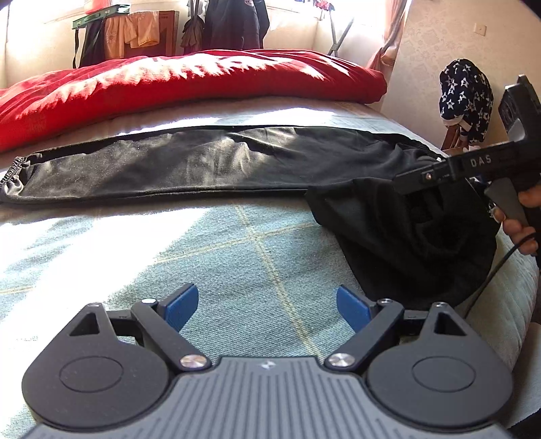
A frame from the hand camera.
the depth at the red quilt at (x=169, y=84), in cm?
Roughly 48 centimeters
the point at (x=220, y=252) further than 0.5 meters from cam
No
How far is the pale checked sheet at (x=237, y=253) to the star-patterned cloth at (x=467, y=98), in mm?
Roughly 1328 millimeters
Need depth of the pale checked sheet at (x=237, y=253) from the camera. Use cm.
Roughly 23 centimeters
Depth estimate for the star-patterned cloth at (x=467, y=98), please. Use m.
Roughly 0.81 meters
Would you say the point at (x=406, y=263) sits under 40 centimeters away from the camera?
Yes
